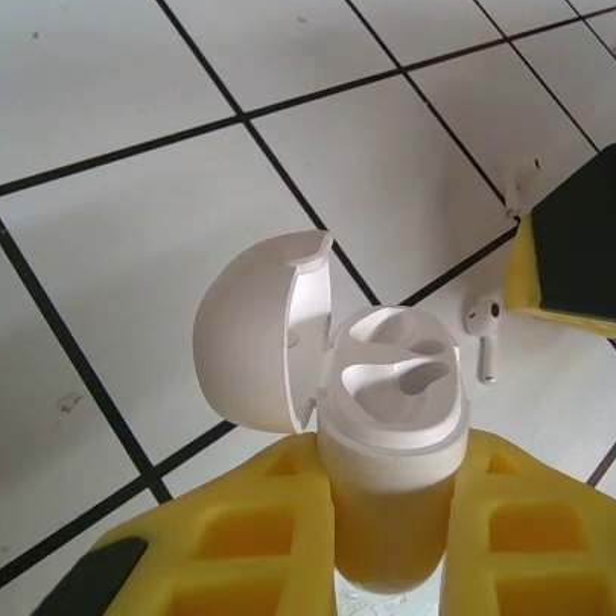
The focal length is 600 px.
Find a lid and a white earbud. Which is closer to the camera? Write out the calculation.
Lid: at (262, 323), depth ≈ 7.2 cm
White earbud: at (482, 320), depth ≈ 25.1 cm
Comparison: 7.2 < 25.1
Closer: lid
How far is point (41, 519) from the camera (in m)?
0.153
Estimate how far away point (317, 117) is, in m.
0.264
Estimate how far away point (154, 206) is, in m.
0.208
